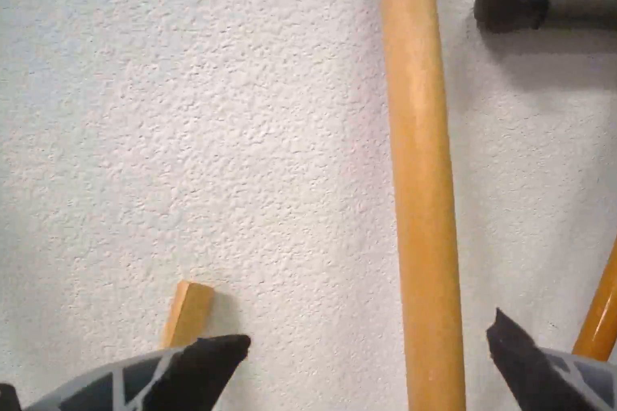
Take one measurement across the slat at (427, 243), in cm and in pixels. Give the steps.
Physical size ~ 2.9 cm
Edge pixels: (397, 246), (456, 242)
Apparent size = sqrt((456 - 397)**2 + (246 - 242)**2) = 59 px
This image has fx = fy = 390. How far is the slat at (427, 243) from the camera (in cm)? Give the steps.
Depth = focal length * physical size / apparent size = 390 * 2.9 / 59 = 19.2 cm
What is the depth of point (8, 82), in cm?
21.1
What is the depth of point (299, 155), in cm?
26.3
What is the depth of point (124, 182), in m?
0.245
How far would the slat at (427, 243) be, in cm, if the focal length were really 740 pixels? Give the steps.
Depth = focal length * physical size / apparent size = 740 * 2.9 / 59 = 36.4 cm
